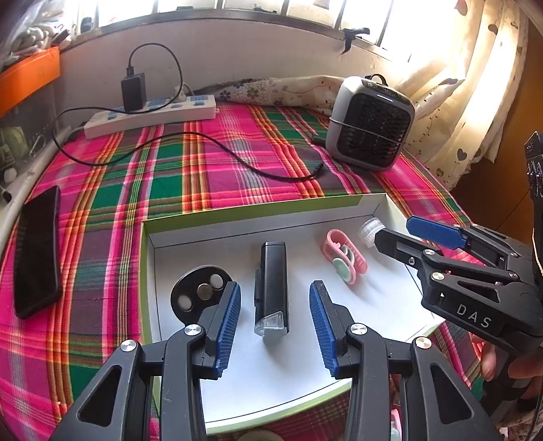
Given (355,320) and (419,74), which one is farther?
(419,74)

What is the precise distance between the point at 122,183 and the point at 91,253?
9.8 cm

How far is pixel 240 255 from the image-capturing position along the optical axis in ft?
0.59

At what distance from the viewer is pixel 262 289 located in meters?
0.14

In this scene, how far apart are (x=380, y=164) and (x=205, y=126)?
11.05 inches

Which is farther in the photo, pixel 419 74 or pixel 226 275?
pixel 419 74

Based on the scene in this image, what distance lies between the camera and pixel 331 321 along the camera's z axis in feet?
0.27

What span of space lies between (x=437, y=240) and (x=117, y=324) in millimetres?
264

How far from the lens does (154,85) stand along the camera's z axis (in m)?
0.37

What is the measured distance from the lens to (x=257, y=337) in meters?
0.14

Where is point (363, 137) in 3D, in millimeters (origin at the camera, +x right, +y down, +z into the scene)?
(128, -118, 275)

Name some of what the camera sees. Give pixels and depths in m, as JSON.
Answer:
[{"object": "shallow tray", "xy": [238, 211], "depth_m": 0.173}]

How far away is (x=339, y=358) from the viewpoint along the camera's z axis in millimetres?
66

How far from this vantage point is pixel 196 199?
0.21 m

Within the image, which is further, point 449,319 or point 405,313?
point 405,313

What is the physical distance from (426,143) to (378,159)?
1.676 feet

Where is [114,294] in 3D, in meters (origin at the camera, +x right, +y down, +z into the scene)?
(-0.126, 0.057, 0.136)

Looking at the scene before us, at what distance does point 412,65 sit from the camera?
0.38 m
